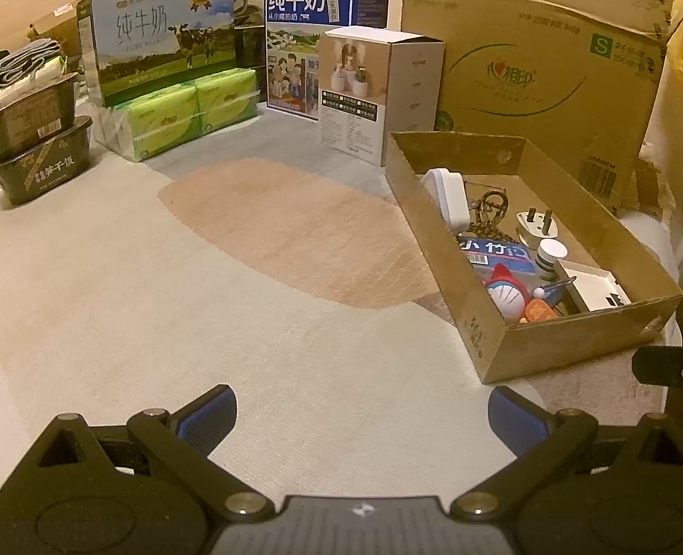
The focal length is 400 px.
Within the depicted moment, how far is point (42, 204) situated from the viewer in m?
0.48

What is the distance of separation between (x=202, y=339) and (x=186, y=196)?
246mm

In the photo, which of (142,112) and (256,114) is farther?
(256,114)

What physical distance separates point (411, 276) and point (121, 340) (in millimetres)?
270

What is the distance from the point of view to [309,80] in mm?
649

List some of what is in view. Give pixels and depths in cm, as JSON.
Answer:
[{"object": "shallow cardboard tray", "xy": [575, 334], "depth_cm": 25.5}]

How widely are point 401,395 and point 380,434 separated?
1.37 inches

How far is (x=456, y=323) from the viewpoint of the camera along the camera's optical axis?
1.050 ft

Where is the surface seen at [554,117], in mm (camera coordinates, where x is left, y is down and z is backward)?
(-290, -225, -458)

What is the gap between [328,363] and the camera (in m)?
0.29

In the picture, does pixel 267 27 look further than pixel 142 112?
Yes

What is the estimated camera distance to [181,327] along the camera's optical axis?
1.031ft

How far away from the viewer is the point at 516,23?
417mm

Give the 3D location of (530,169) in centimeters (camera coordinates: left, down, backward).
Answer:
(-26.6, -15.6, -50.6)

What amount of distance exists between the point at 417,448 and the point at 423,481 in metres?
0.02

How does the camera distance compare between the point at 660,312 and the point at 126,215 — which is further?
the point at 126,215

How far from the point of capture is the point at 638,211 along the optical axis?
0.50 meters

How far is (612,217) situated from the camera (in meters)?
0.35
